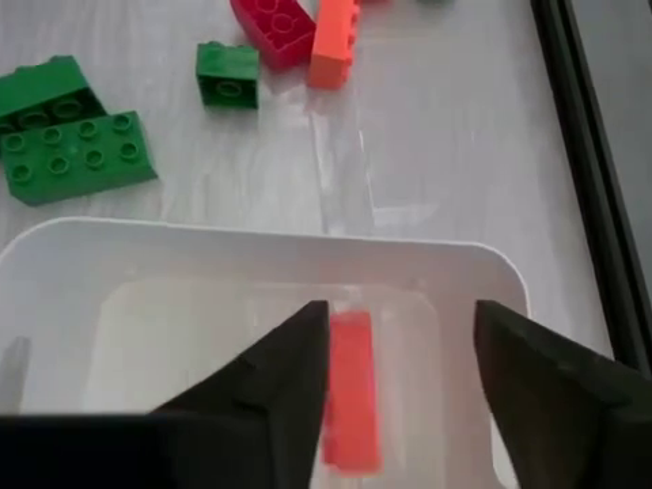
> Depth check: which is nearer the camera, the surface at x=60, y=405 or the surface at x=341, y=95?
The surface at x=60, y=405.
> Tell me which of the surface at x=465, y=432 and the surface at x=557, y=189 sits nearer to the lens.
The surface at x=465, y=432.
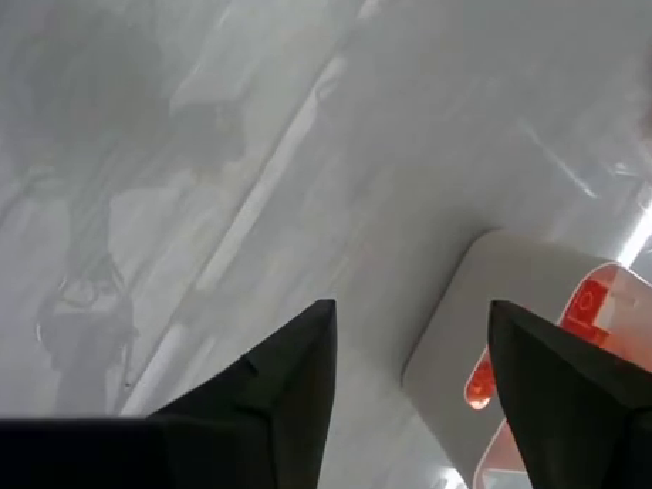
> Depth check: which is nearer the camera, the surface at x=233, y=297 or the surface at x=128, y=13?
The surface at x=128, y=13.
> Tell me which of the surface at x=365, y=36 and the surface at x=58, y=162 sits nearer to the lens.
The surface at x=58, y=162.
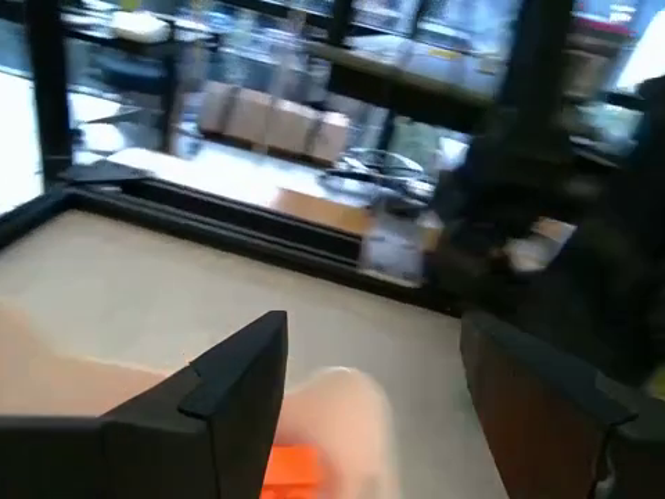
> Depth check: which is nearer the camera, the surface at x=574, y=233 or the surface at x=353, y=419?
The surface at x=353, y=419.
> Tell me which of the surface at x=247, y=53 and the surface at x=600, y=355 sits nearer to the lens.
The surface at x=600, y=355.
